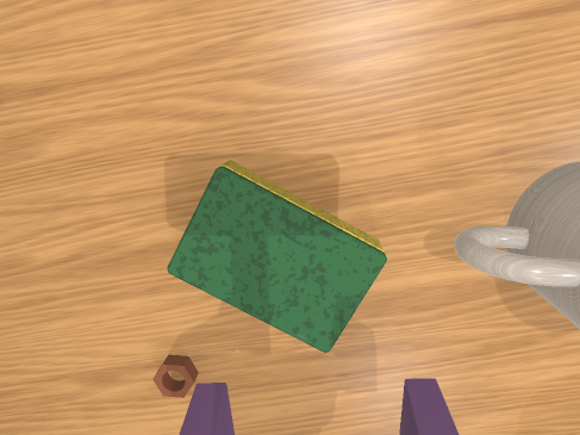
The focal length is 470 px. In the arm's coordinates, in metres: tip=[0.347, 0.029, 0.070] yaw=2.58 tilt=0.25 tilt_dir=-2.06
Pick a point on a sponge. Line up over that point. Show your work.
Sponge: pixel (276, 256)
Going straight down, the gripper lands at: (315, 268)
Offset right in the picture: about -0.017 m
Offset up in the picture: about 0.006 m
Picture right, in the arm's axes = (cos(yaw), sin(yaw)) = (cos(2.58), sin(2.58)) = (-0.846, 0.533)
Picture up, in the arm's axes = (-sin(yaw), cos(yaw)) = (-0.533, -0.846)
Move = offset right * picture right + offset up * picture up = -0.017 * (-0.846, 0.533) + 0.006 * (-0.533, -0.846) = (0.011, -0.014) m
Goal = tip + move = (0.347, 0.029) + (0.011, -0.014) = (0.358, 0.015) m
Length of the move = sqrt(0.011^2 + (-0.014)^2) = 0.018 m
Lined up already (within 0.02 m)? 0.018 < 0.02, so yes
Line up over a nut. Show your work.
Nut: pixel (173, 384)
Going straight down, the gripper lands at: (315, 268)
Offset right in the picture: about -0.080 m
Offset up in the picture: about -0.073 m
Picture right, in the arm's axes = (cos(yaw), sin(yaw)) = (cos(2.58), sin(2.58)) = (-0.846, 0.533)
Picture up, in the arm's axes = (-sin(yaw), cos(yaw)) = (-0.533, -0.846)
Move = offset right * picture right + offset up * picture up = -0.080 * (-0.846, 0.533) + (-0.073) * (-0.533, -0.846) = (0.107, 0.019) m
Goal = tip + move = (0.347, 0.029) + (0.107, 0.019) = (0.454, 0.048) m
Length of the move = sqrt(0.107^2 + 0.019^2) = 0.109 m
Lined up already (within 0.02 m)? 0.109 >= 0.02, so no
